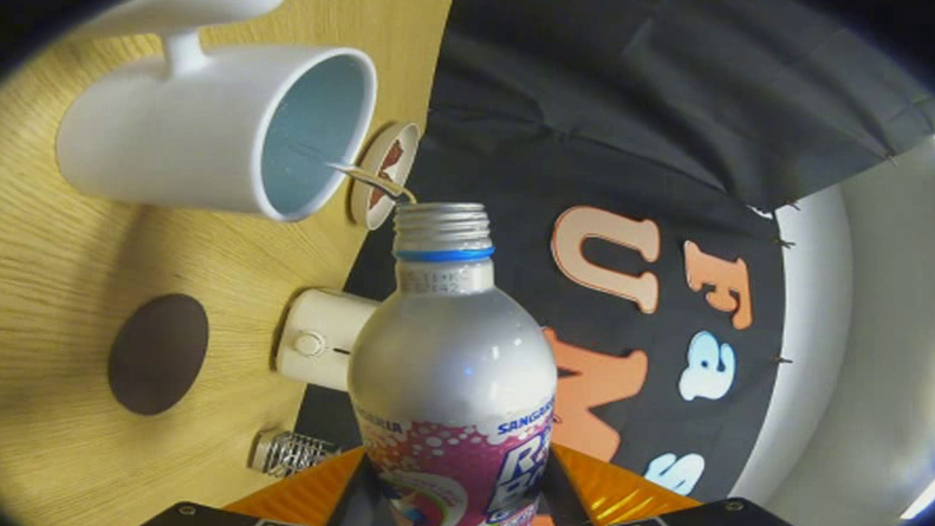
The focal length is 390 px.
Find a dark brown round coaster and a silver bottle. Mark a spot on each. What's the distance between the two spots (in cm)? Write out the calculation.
Dark brown round coaster: pixel (163, 335), depth ≈ 20.2 cm
Silver bottle: pixel (453, 361), depth ≈ 9.6 cm
Gap in the image plane ≈ 18.9 cm
Depth gap = 20.2 - 9.6 = 10.6 cm
Total distance = sqrt(gap in the image plane^2 + depth gap^2) = sqrt(18.9^2 + 10.6^2) = 21.7 cm
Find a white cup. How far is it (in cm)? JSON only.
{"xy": [206, 130], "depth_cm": 8.7}
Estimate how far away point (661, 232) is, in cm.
83.5
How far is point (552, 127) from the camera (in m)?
0.793
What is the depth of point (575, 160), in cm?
81.4
